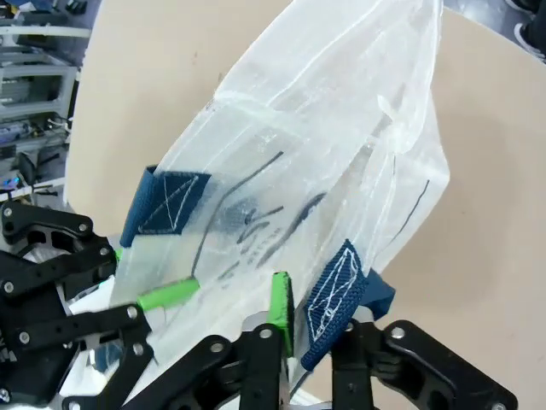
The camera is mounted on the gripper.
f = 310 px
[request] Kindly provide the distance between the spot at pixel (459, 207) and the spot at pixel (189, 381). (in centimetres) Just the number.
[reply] 33.2
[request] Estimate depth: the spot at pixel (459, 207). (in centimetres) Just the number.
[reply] 30.5
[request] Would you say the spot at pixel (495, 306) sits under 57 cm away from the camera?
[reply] Yes
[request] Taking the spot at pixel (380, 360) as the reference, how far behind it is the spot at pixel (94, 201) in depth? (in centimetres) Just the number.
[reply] 58.9
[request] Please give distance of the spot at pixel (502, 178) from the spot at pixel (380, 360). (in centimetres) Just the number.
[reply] 30.0
